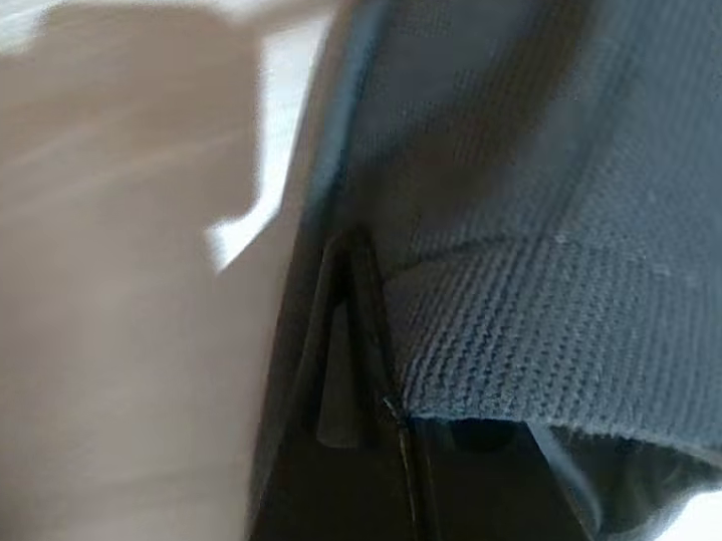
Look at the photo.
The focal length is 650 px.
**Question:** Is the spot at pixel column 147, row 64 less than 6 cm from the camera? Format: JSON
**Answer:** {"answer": false}

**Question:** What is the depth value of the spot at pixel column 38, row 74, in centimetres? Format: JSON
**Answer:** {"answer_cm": 12.5}

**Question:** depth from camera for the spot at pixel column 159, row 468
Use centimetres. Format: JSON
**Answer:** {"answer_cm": 14.8}

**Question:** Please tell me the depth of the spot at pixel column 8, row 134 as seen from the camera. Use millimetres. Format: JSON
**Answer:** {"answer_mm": 126}

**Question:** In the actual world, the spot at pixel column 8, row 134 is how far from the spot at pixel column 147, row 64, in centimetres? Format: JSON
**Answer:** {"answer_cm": 3.1}

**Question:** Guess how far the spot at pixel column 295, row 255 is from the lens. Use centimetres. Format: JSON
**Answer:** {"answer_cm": 14.4}

